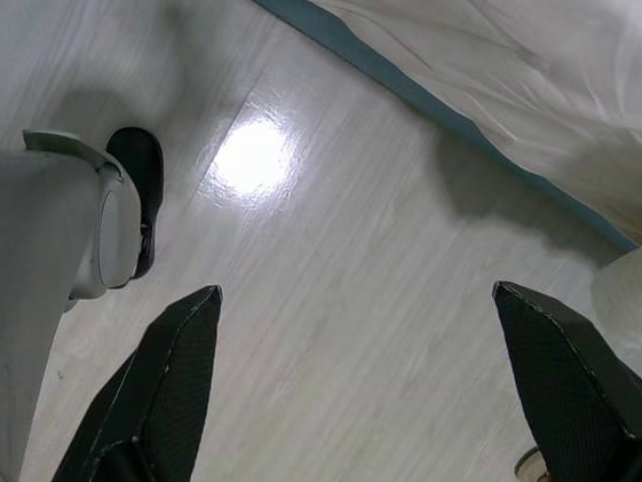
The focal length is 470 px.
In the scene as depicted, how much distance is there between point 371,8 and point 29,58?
429 millimetres

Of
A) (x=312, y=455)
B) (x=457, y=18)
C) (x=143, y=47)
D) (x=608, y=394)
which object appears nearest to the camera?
(x=608, y=394)

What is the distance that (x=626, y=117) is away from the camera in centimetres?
22.8

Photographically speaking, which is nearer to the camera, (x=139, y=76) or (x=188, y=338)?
(x=188, y=338)

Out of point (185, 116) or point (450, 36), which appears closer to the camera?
point (450, 36)

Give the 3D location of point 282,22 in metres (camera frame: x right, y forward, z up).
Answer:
(-0.046, 0.546, 0.261)

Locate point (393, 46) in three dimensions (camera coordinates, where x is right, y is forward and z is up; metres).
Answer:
(0.045, 0.286, 0.121)

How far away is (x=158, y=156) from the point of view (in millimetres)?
557

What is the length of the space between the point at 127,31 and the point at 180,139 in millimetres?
130

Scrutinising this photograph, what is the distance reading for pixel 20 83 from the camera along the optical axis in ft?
1.66

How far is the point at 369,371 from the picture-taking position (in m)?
0.72

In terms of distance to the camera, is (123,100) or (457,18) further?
(123,100)

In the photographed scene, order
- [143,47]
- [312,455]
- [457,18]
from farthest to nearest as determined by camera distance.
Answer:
[312,455], [143,47], [457,18]

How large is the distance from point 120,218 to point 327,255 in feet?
1.15

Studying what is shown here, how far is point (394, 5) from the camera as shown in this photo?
9.63 inches

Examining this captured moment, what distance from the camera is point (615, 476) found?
70 mm

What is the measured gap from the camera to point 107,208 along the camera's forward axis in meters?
0.28

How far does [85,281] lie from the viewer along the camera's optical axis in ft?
0.88

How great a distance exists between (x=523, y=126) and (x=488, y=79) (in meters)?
0.05

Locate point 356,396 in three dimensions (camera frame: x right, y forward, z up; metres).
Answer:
(0.055, 0.728, -0.242)

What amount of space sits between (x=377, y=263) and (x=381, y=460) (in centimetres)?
34.1

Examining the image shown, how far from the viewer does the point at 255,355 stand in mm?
671

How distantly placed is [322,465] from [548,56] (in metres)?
0.70
